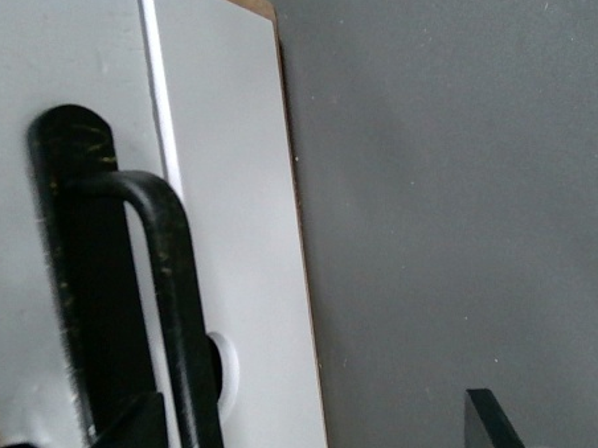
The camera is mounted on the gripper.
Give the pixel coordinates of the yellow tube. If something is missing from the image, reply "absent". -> absent
How far does the camera sit from pixel (244,329)? A rough figure will do. -> 241 millimetres.
Camera-to-black handle at pixel (173,304) range? A rough figure will do. If something is missing from the image, reply "absent". -> 150 millimetres.
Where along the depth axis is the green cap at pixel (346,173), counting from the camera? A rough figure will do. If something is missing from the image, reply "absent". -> absent
